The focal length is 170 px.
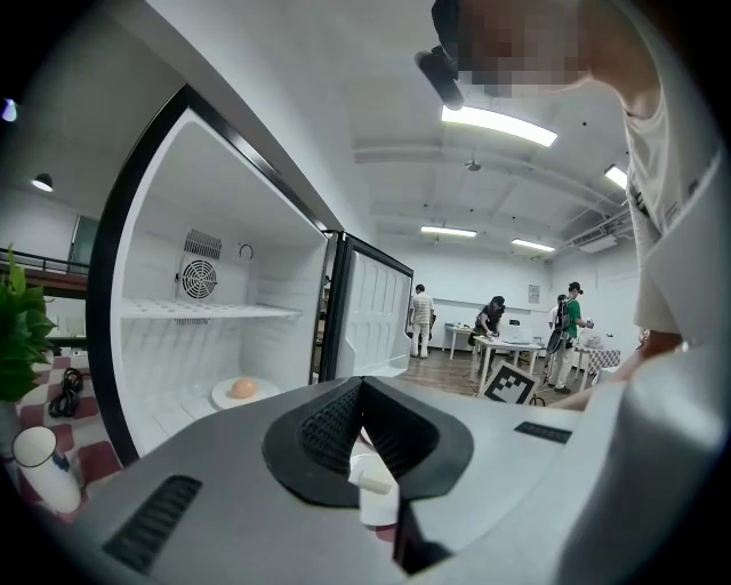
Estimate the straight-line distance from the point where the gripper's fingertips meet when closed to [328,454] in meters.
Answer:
0.056

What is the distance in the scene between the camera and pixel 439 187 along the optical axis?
2955mm

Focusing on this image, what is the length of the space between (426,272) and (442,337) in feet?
6.334

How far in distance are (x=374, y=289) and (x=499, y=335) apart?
2.628 metres

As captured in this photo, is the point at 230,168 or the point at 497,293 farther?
the point at 497,293

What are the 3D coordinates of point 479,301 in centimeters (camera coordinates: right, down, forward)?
(337.6, 19.4, 440.5)

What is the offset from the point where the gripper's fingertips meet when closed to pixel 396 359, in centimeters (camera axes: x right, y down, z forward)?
(12.8, 19.7, 52.5)

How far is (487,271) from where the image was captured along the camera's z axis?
438.4 cm

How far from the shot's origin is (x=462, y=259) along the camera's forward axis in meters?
4.577

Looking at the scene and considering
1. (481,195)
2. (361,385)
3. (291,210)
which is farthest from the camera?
(481,195)

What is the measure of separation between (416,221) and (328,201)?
9.638 feet

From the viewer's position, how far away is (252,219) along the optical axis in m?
0.302

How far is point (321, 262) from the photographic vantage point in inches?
16.51

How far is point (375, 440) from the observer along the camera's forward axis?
0.086 m

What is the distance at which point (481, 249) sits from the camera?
4.447 m

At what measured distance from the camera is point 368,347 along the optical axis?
533 mm

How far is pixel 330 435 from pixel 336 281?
1.181 feet

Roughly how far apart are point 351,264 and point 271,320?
25.9 centimetres

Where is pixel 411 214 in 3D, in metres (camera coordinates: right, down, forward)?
(1.276, -2.039, 4.068)

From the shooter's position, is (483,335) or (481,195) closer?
(483,335)

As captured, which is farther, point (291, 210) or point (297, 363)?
point (297, 363)

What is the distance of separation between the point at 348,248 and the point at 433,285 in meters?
4.806

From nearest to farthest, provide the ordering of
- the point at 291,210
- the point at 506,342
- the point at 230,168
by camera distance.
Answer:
the point at 230,168, the point at 291,210, the point at 506,342

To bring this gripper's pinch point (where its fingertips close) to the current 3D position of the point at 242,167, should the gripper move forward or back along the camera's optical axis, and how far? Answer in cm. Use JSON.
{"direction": "forward", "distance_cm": 5.1}

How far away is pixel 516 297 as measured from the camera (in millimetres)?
4118

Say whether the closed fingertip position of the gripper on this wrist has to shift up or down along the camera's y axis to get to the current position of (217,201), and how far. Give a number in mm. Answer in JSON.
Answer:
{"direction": "up", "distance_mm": 210}

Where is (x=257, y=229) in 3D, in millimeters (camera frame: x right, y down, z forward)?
(-235, -148, 345)
